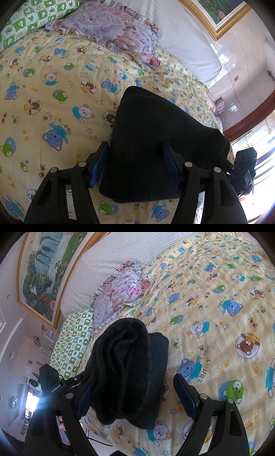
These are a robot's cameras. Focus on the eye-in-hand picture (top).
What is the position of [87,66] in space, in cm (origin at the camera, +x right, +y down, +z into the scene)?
(-10.2, -10.6, 19.5)

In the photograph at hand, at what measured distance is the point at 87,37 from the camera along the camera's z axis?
0.751 feet

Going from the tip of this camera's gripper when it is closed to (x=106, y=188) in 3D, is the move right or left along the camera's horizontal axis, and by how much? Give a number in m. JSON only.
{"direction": "left", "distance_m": 0.031}

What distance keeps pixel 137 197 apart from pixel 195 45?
782 mm

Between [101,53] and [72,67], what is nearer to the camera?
[72,67]

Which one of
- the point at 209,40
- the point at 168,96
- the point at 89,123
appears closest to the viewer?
the point at 89,123

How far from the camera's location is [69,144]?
0.11m

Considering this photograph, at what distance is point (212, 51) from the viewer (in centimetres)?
54.4

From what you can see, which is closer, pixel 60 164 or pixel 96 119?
pixel 60 164

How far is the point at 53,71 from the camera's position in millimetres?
140

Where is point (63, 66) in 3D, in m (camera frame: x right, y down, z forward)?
(-0.141, -0.096, 0.158)

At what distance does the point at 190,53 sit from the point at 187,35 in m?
0.13

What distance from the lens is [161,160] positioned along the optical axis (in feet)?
0.36

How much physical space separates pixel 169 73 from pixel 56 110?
1.394 ft

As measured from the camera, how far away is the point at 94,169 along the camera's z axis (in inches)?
2.71

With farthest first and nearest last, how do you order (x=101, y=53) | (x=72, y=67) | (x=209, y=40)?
1. (x=209, y=40)
2. (x=101, y=53)
3. (x=72, y=67)

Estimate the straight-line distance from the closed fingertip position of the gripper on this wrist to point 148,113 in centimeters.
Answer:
4.1

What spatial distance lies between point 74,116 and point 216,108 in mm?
1819

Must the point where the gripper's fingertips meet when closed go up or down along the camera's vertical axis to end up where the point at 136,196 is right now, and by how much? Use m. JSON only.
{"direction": "down", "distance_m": 0.050}

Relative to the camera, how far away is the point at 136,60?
0.33 m

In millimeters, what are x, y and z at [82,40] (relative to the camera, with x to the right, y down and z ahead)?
(-147, -209, 215)

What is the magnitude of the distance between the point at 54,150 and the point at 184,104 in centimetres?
38.4

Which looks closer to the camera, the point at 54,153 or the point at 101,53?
the point at 54,153

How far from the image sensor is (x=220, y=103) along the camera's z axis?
125.6cm

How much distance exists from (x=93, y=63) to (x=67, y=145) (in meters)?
0.18

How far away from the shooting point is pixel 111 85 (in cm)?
21.0

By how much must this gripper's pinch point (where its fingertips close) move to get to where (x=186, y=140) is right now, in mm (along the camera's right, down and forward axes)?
(72, -1, 4)
